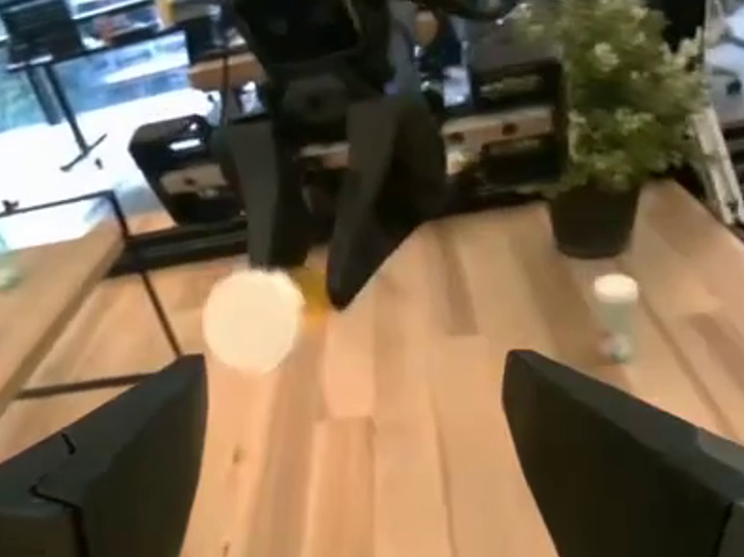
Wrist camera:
Am I right that the cap seen at <252, 316> is wider than 50 mm? Reply YES or NO. NO.
Let me know the depth of the cap seen at <252, 316>. In millimetres, please. Approximately 157 mm.
